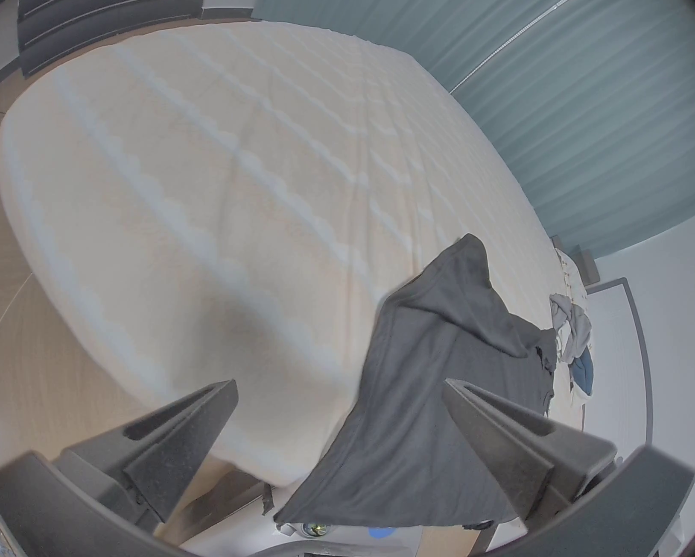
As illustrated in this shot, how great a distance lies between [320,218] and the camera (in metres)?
0.181

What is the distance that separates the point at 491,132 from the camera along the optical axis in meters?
1.126

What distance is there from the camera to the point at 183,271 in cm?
11.3

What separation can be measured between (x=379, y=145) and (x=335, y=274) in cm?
20.7

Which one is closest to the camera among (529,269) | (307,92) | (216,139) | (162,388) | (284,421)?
(162,388)

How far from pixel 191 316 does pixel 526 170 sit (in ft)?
6.041

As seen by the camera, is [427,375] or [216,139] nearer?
[216,139]

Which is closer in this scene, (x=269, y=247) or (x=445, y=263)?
(x=269, y=247)

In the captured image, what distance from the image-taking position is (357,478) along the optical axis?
0.435 ft

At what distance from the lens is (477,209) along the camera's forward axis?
1.304 ft

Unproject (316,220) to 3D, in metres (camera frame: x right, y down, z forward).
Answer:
(-0.025, -0.048, 0.178)

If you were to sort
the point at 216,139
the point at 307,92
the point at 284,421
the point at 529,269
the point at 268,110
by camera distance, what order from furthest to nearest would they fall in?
the point at 529,269 > the point at 307,92 > the point at 268,110 > the point at 216,139 > the point at 284,421

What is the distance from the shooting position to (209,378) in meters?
0.107

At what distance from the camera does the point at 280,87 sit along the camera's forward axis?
8.28 inches

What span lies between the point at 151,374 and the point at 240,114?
22.5 centimetres

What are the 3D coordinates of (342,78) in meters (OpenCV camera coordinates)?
(-0.005, -0.342, 0.298)

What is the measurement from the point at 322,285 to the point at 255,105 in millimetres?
200

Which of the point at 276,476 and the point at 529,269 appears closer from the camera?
the point at 276,476

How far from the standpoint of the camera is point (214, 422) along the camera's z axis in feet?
0.230

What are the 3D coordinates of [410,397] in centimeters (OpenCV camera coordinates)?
(5.4, 10.2, 17.3)

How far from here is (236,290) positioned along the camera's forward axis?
0.424ft

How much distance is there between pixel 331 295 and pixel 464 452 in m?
0.234

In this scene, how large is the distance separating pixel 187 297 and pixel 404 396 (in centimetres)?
17.7
